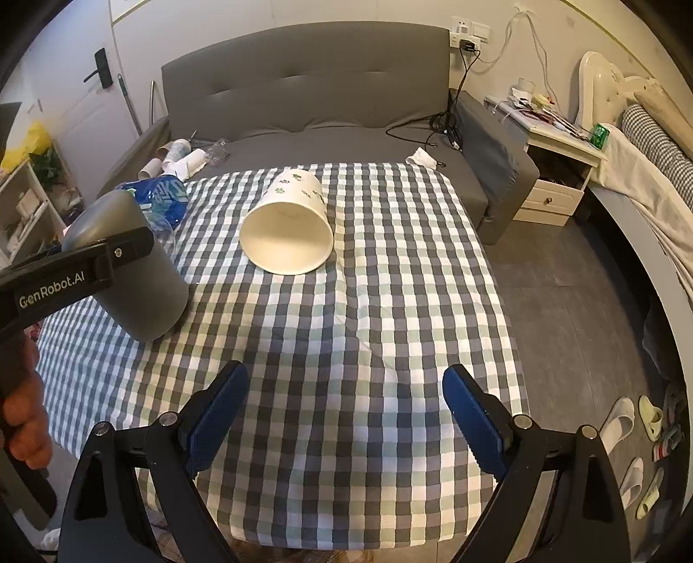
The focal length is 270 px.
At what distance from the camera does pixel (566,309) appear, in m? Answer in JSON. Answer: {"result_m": 0.717}
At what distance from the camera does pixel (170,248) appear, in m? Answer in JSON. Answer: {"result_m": 0.246}
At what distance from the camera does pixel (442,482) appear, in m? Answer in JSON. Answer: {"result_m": 0.124}
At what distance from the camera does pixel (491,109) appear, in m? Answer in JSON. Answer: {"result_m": 0.792}
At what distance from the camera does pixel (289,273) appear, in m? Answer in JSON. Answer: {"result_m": 0.217}
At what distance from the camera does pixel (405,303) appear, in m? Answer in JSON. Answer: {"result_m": 0.198}
